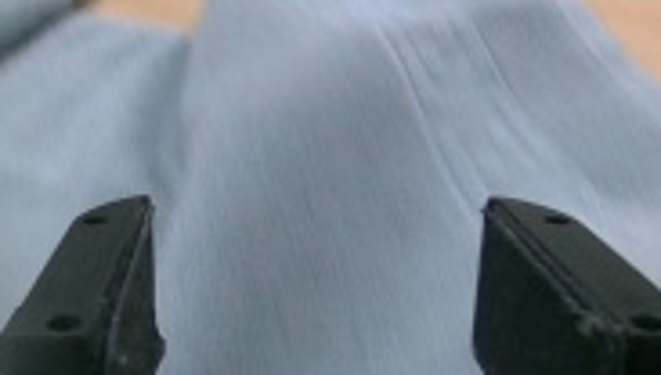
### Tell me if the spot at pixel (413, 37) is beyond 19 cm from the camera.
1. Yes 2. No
1

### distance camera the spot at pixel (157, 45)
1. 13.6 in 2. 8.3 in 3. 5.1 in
1

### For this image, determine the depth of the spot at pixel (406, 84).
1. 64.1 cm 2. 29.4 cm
2

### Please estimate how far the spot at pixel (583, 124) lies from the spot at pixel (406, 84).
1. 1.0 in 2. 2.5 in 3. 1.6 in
2

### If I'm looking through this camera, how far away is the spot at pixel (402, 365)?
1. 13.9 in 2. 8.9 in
2

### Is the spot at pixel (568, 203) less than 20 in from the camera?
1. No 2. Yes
2

